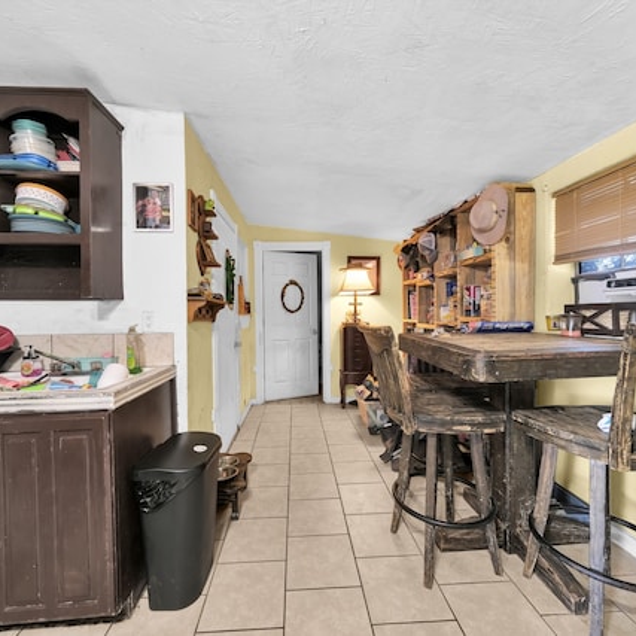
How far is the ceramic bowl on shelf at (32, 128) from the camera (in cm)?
153.4
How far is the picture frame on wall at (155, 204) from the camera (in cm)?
181.3
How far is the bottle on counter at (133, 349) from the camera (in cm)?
168.8
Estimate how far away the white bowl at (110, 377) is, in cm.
137.9
